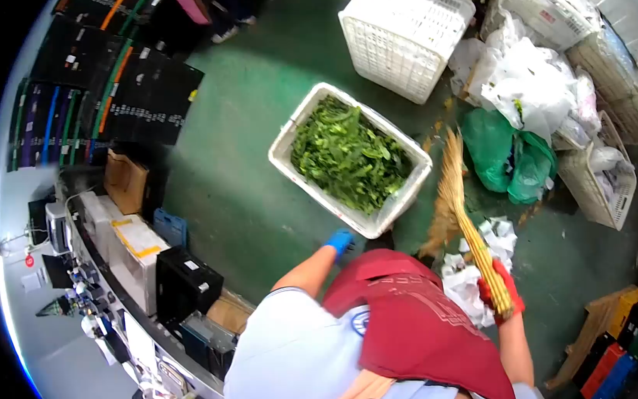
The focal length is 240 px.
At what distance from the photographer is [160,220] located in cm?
161.3

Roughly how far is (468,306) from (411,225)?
58.5 centimetres

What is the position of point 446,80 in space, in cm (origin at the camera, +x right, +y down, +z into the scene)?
(71.1, -69.5, 108.7)

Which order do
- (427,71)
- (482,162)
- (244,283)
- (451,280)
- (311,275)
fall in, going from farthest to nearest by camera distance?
(244,283)
(451,280)
(482,162)
(427,71)
(311,275)

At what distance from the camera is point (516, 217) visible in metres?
1.000

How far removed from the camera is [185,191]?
1602mm

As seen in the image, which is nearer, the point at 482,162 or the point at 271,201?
the point at 482,162

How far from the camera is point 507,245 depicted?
98.7 centimetres

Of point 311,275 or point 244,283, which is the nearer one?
point 311,275

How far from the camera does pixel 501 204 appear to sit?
1058mm

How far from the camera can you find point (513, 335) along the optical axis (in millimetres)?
281

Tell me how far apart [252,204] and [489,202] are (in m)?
1.427

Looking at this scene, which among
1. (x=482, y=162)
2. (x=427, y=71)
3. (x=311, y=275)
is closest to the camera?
(x=311, y=275)

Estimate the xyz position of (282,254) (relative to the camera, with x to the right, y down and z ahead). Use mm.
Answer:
(-237, 343, 1461)

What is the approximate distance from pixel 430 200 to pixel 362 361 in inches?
43.71

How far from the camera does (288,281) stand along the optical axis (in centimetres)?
40.2

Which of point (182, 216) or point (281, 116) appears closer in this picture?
point (281, 116)

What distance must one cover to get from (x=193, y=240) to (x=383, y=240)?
141.5 centimetres

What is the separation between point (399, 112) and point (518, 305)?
1.293 meters

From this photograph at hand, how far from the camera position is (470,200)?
1097 mm

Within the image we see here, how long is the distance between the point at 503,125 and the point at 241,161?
57.36 inches

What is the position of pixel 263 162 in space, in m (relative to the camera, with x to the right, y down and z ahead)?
(-0.336, -0.220, 1.385)

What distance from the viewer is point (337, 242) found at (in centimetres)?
57.9
